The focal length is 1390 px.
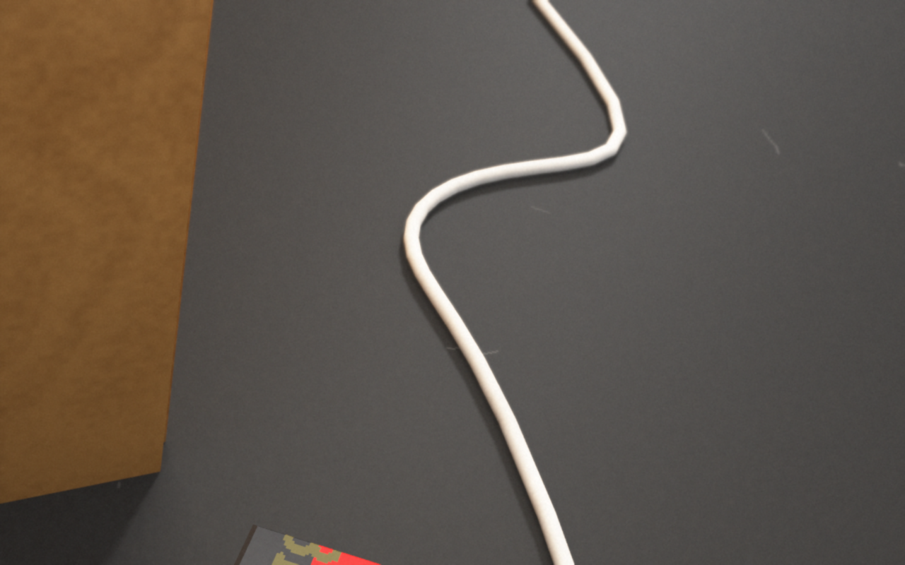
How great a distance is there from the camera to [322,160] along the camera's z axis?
1.252ft

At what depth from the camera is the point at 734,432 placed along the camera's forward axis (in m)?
0.327

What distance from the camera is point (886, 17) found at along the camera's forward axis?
540 mm

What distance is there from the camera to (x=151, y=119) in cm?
22.6

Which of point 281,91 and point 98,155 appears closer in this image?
point 98,155

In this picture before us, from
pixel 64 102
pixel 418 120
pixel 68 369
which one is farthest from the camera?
pixel 418 120

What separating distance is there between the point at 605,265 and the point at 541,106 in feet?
0.261

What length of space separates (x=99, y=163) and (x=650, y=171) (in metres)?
0.219

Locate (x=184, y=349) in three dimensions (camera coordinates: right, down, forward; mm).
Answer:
(-60, 15, 311)

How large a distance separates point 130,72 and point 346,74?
205 mm

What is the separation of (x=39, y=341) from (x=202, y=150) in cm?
13.7

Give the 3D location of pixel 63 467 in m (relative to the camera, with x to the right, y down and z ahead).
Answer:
(-0.075, 0.036, 0.268)

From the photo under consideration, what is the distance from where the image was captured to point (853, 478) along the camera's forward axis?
323mm

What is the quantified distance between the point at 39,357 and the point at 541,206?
17.3 centimetres

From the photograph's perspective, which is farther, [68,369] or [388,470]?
[388,470]

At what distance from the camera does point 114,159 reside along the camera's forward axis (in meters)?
0.228

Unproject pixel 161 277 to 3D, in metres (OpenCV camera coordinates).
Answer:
(-0.052, -0.001, 0.249)

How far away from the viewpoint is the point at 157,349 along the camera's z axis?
25.9 centimetres

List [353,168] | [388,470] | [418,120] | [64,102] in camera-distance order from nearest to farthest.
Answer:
1. [64,102]
2. [388,470]
3. [353,168]
4. [418,120]

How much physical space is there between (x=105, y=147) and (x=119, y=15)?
0.080 feet

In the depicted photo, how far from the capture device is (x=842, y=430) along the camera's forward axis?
1.101 feet

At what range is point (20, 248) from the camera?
231mm
